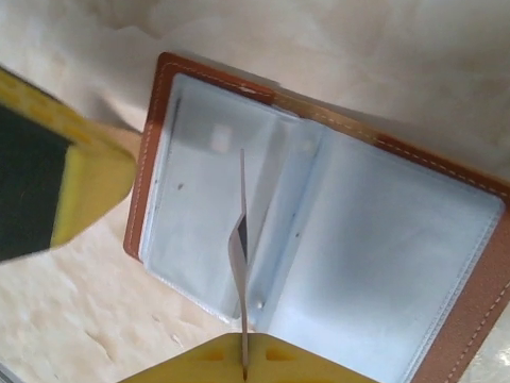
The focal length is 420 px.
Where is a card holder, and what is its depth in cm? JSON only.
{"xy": [391, 251], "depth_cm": 14.3}
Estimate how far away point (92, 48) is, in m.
0.206
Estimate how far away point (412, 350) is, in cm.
14.7
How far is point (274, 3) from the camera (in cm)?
15.7
